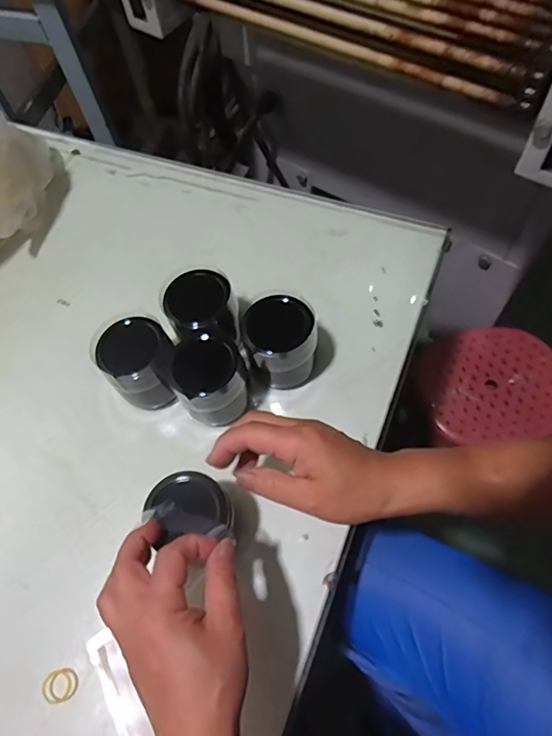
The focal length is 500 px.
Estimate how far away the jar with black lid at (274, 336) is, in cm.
46.3
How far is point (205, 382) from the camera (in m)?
0.425
